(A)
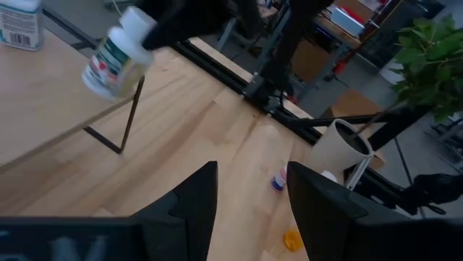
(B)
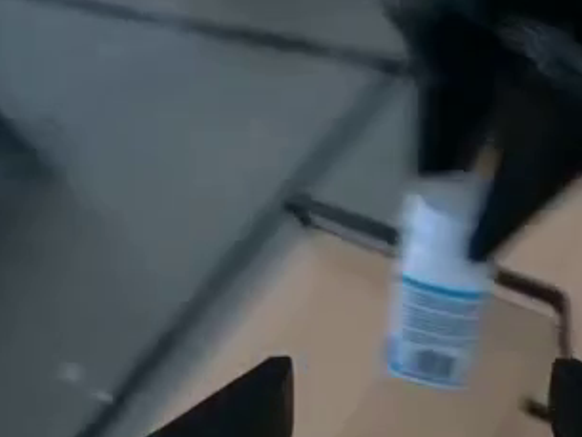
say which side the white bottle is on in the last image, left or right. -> right
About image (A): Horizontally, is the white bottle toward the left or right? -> left
